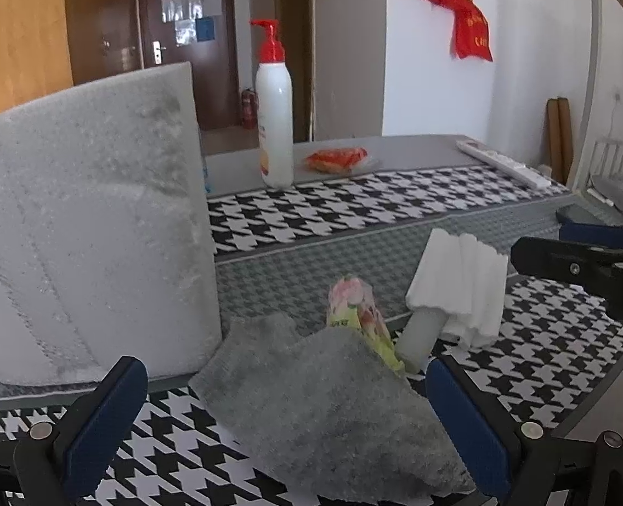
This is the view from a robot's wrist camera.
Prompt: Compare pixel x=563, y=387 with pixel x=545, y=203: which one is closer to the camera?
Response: Pixel x=563, y=387.

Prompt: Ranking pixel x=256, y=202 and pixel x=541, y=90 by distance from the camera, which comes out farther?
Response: Pixel x=541, y=90.

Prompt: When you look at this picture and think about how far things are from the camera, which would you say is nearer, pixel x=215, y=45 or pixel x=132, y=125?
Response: Pixel x=132, y=125.

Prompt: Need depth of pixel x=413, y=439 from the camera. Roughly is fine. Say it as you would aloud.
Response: Five inches.

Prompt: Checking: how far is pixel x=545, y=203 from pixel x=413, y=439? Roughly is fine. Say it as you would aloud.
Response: Seventeen inches.

